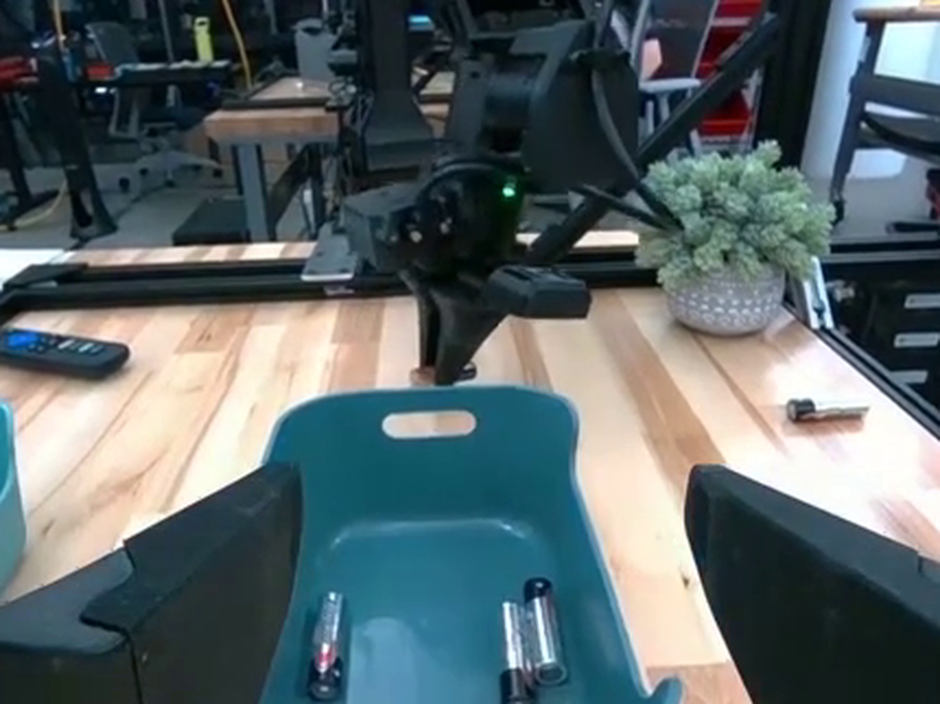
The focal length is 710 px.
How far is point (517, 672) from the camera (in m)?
0.287
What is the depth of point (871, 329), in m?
0.713
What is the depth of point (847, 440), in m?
0.448
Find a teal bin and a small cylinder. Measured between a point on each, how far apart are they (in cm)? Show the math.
Teal bin: pixel (444, 517), depth ≈ 38.3 cm
Small cylinder: pixel (547, 652), depth ≈ 29.4 cm
Gap in the image plane ≈ 5.7 cm
Depth gap = 38.3 - 29.4 = 8.9 cm
Straight-line distance = √(gap in the image plane² + depth gap²) = √(5.7² + 8.9²) = 10.6 cm
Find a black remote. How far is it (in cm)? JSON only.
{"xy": [42, 353], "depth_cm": 56.7}
